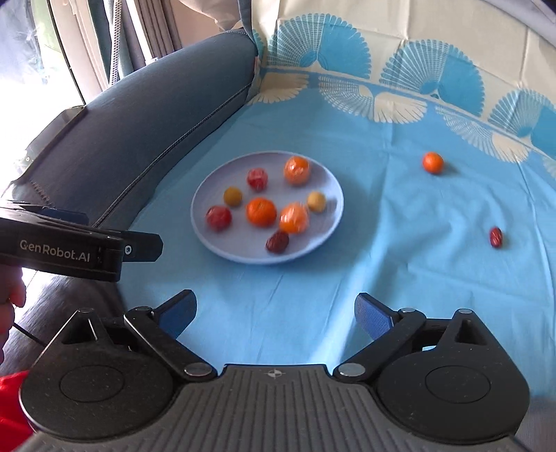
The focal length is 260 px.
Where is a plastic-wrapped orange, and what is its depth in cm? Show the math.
Position in the image: (294, 215)
Endpoints: (294, 202), (294, 233)
Span in the image = 233 - 202 = 31 px
Physical span ≈ 3.9 cm
Depth = focal length * physical span / span in the image = 260 * 3.9 / 31 = 32.7 cm
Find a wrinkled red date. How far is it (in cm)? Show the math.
Position in the image: (278, 242)
Endpoints: (272, 252), (283, 232)
Span in the image = sqrt((283 - 272)^2 + (252 - 232)^2) = 23 px
Physical span ≈ 2.7 cm
Depth = focal length * physical span / span in the image = 260 * 2.7 / 23 = 30.5 cm
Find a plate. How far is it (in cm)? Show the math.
Position in the image: (242, 242)
Endpoints: (191, 220), (343, 195)
Span in the image = sqrt((343 - 191)^2 + (220 - 195)^2) = 154 px
Physical span ≈ 19.7 cm
Depth = focal length * physical span / span in the image = 260 * 19.7 / 154 = 33.3 cm
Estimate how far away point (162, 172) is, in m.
0.403
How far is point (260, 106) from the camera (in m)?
0.542
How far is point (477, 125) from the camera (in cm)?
45.1
